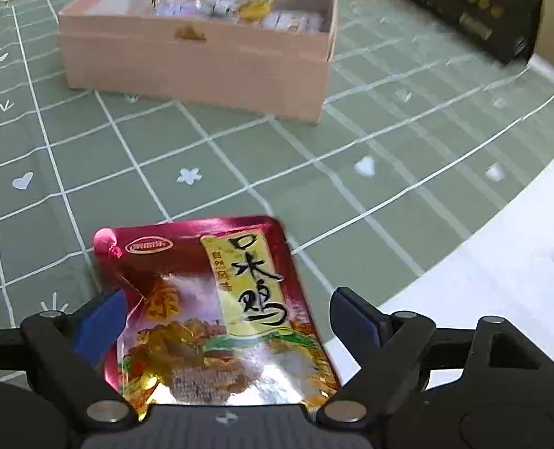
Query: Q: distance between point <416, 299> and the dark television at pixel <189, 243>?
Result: No dark television visible.
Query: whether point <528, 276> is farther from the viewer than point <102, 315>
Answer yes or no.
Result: Yes.
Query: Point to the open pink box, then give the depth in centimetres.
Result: <200, 61>, 24.5 centimeters
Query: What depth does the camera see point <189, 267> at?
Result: 18.0 centimeters.
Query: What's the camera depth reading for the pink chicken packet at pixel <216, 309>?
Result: 17.0 centimeters.
